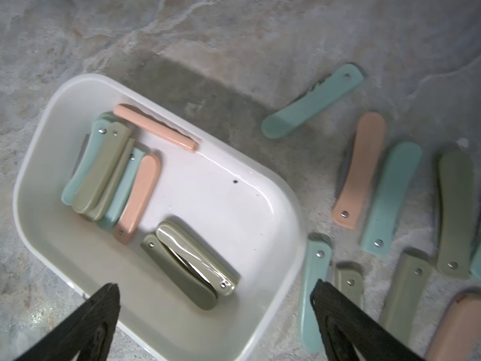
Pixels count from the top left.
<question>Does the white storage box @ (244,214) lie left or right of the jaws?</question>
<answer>right</answer>
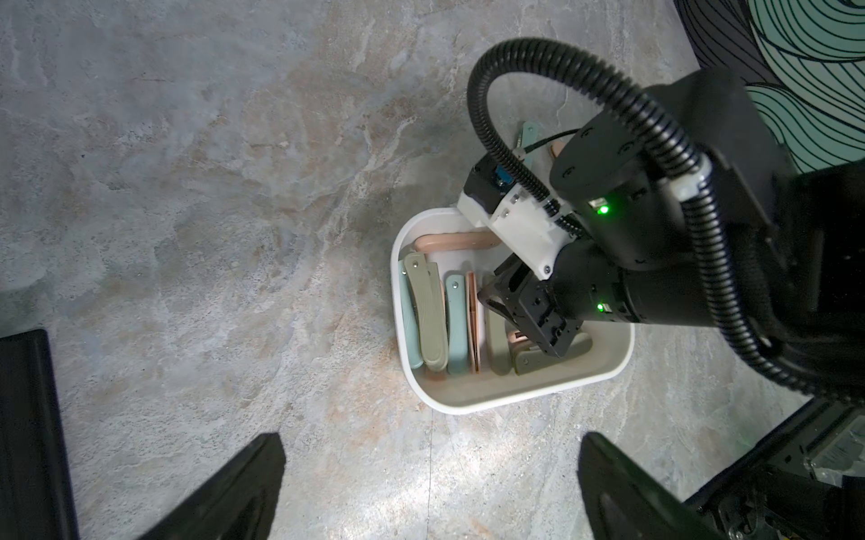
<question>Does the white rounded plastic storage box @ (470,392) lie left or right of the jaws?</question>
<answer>right</answer>
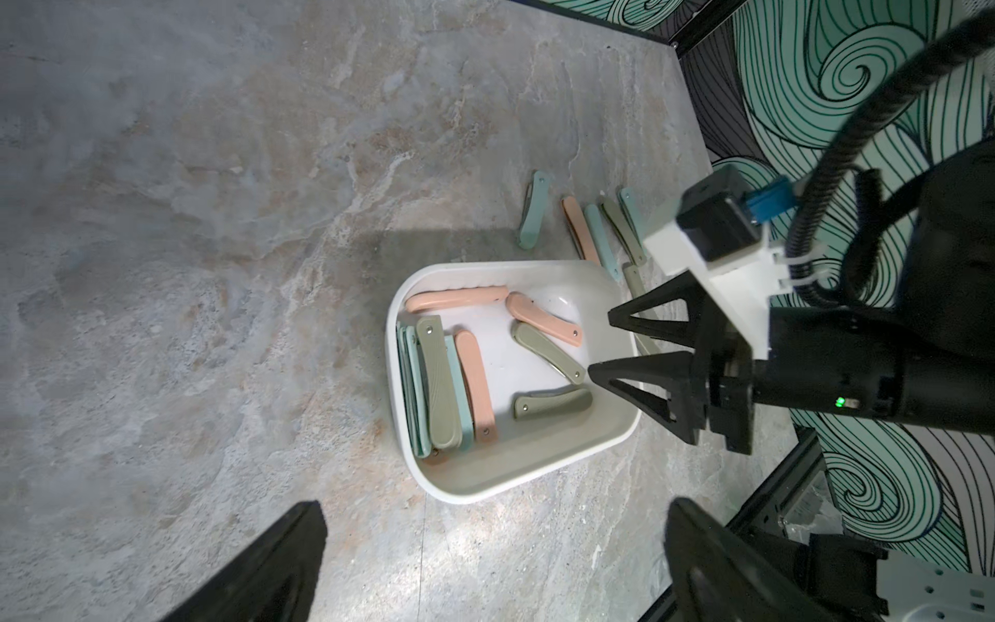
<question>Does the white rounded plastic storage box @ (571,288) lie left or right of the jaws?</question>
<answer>right</answer>
